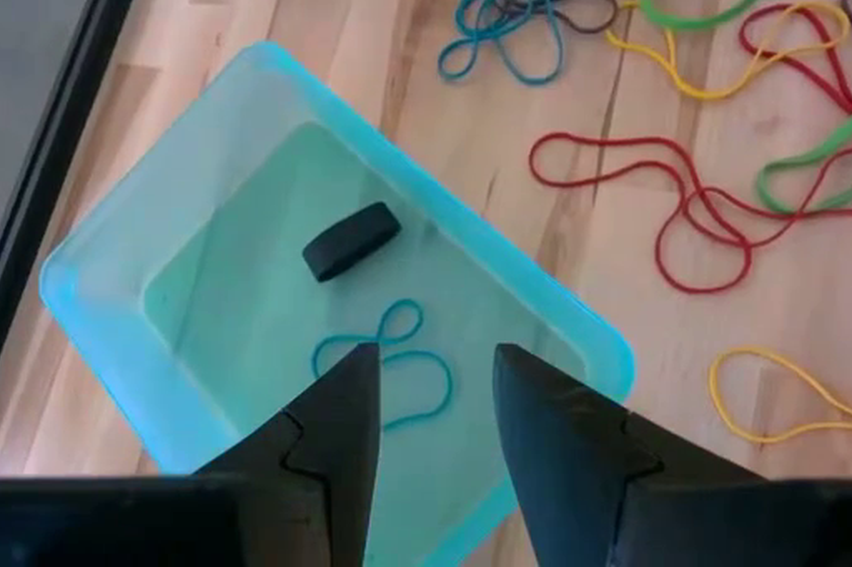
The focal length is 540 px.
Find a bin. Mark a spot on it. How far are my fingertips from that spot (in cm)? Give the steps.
Where the fingertips would meet: pixel (439, 366), depth ≈ 11.0 cm
Bin: pixel (120, 243), depth ≈ 31.8 cm
Forward = object depth − fingertip depth = 31.8 − 11.0 = 20.8 cm
Right of the fingertips ≈ -16.9 cm
Down from the fingertips ≈ -3.6 cm
Distance = √(forward² + right² + down²) = √(20.8² + (-16.9)² + (-3.6)²) = 27.0 cm
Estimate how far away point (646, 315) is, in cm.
26.8
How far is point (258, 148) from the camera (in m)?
0.34
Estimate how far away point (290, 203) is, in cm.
33.4
